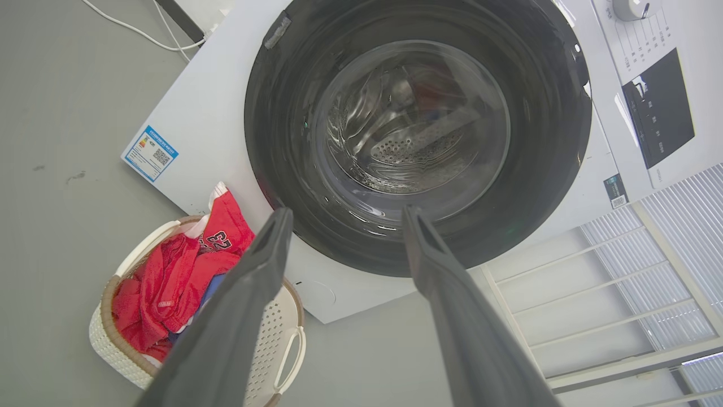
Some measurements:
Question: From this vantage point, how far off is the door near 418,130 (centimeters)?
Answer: 46.2 cm, roughly.

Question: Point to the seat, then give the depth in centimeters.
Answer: I can't see the seat here.

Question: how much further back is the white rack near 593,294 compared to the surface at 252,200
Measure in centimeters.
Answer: My estimate is 101.1 cm.

